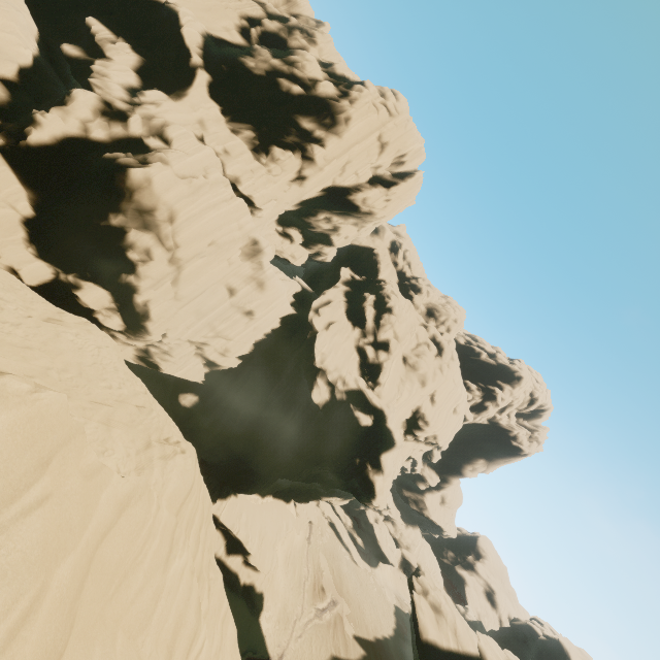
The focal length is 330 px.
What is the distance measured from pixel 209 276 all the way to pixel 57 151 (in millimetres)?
12408

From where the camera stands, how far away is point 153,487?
9.52 metres

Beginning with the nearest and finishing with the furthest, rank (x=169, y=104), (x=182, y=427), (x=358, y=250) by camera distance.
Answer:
(x=169, y=104) → (x=182, y=427) → (x=358, y=250)

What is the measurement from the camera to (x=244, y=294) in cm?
3041

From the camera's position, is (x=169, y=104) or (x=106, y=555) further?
(x=169, y=104)

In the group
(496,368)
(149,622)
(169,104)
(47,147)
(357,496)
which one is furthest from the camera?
(496,368)

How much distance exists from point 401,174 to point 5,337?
3813cm

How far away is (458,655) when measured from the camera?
25.2m

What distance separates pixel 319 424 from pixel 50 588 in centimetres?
3024

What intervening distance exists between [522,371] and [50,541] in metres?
67.9

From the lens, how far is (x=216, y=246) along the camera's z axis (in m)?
26.6

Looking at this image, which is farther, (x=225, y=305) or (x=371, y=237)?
(x=371, y=237)

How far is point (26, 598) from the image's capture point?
3.56 meters

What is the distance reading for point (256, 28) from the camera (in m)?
34.6

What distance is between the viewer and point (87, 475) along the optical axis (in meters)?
5.91

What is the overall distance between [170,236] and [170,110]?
373 inches

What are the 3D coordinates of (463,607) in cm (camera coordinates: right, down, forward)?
(2434, 5066, 6016)

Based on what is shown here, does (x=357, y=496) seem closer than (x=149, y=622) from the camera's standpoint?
No

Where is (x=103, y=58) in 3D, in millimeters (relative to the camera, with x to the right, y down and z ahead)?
(-17470, -20972, 25469)

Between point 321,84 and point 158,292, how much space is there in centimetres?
2255

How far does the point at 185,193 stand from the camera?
23.4 m

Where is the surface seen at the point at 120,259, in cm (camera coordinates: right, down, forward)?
(-1552, -522, 2441)

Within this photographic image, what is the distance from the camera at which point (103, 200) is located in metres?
23.1
